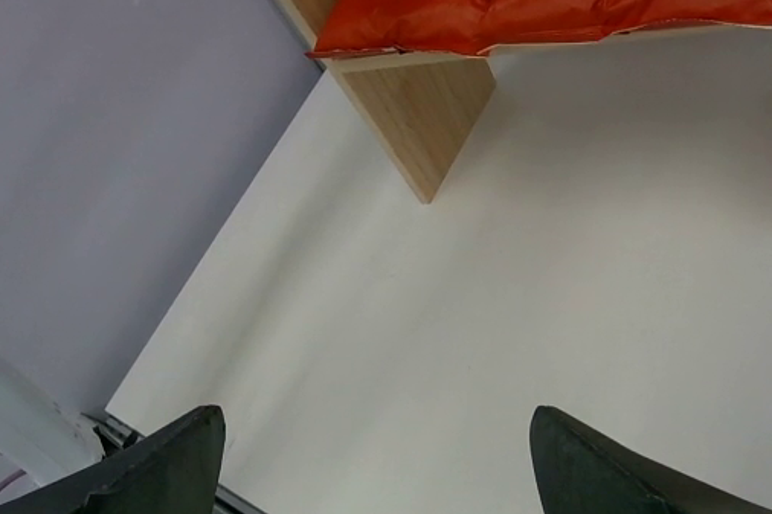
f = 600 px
- fingers to the bag near (386, 8) forward along the tool axis (inches): 17.2
- lateral move to align with the bag near (386, 8) (inches; use signs: + is right): +0.3
